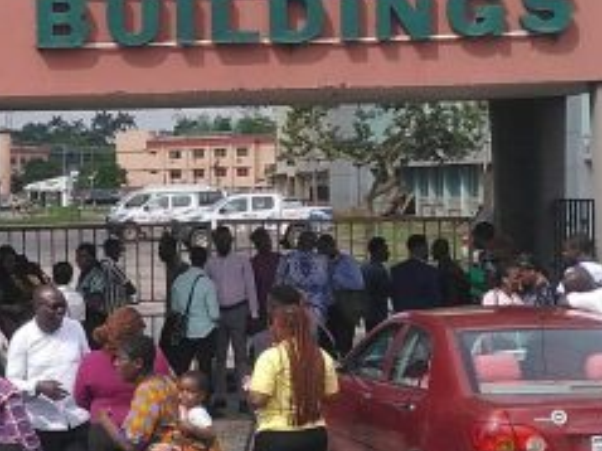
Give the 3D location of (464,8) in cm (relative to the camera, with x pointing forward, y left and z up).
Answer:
(1448, -124, 168)

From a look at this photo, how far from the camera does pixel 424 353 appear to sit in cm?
1018

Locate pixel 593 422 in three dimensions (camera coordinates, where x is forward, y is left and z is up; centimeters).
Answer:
(914, -141, -97)

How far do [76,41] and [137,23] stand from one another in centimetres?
51

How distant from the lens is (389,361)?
10.8 meters

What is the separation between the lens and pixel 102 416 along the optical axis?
8.89 m

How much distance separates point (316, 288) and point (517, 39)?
119 inches

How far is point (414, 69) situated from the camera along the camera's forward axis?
47.9 ft

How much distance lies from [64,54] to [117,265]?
2.39 m

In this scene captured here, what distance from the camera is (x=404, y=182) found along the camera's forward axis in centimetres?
5237

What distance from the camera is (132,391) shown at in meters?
9.09

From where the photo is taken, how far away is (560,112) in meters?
16.7

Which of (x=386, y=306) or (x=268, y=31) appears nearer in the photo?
(x=268, y=31)

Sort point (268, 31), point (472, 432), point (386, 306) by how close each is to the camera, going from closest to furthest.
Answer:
point (472, 432)
point (268, 31)
point (386, 306)

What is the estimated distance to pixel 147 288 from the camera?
25.1 meters

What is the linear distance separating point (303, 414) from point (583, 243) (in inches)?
169

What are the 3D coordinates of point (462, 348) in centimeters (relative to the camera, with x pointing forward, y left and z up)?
(983, -84, -66)

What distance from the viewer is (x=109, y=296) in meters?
15.5

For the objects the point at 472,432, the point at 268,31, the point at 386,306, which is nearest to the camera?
the point at 472,432

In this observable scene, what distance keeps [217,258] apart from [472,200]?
34.8 meters

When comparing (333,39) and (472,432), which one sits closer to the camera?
(472,432)

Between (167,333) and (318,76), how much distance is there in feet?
8.94
